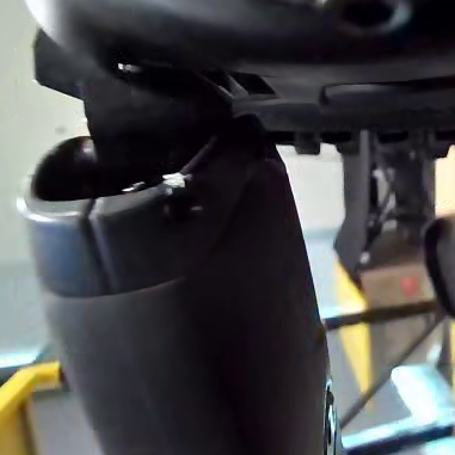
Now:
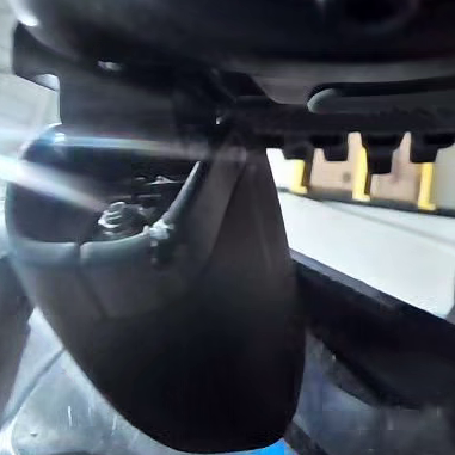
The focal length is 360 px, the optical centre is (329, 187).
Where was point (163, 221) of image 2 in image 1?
moved
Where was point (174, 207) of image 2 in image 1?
moved
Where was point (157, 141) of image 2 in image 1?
moved
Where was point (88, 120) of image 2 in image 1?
moved
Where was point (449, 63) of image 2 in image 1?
on the gripper
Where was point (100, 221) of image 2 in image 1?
moved
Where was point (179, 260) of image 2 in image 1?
on the gripper
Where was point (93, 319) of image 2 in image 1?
on the gripper
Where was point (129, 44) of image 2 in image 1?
on the gripper
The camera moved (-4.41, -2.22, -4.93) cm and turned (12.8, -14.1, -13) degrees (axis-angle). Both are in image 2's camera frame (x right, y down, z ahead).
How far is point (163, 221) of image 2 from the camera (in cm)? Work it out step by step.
Match in image 1: it moved, so can't triangulate
Estimated depth ≈ 6.1 cm
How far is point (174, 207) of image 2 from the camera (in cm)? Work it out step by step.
Match in image 1: it moved, so can't triangulate
Estimated depth ≈ 6.2 cm
